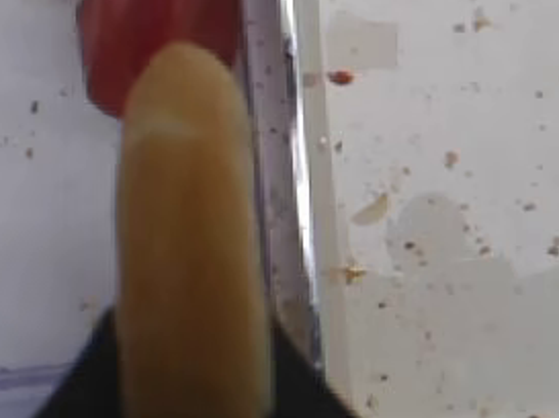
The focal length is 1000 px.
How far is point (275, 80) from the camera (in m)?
0.234
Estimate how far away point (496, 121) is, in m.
0.238
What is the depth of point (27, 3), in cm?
23.4
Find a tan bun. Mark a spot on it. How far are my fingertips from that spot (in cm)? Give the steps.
Where the fingertips would meet: pixel (192, 380), depth ≈ 12.1 cm
Tan bun: pixel (193, 310), depth ≈ 8.6 cm
Forward = object depth - fingertip depth = 8.6 - 12.1 = -3.5 cm
Right of the fingertips ≈ 0.0 cm
Down from the fingertips ≈ -1.4 cm
Distance = sqrt(forward^2 + right^2 + down^2) = sqrt((-3.5)^2 + 0.0^2 + (-1.4)^2) = 3.8 cm
